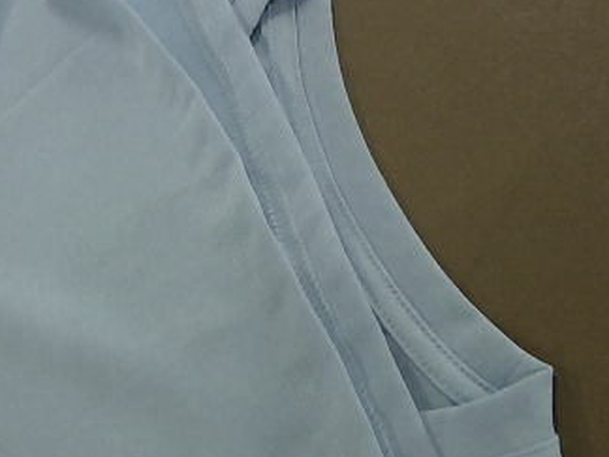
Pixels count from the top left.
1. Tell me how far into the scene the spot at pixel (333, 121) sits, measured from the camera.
roughly 300 mm
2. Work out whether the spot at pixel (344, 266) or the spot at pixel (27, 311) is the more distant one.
the spot at pixel (27, 311)
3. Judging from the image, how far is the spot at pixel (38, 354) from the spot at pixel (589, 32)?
roughly 226 mm
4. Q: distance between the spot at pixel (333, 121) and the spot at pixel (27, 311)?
roughly 141 mm
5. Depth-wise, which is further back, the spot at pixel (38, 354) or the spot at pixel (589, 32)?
the spot at pixel (38, 354)
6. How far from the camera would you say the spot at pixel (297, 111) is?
roughly 307 mm
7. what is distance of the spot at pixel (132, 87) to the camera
roughly 345 mm
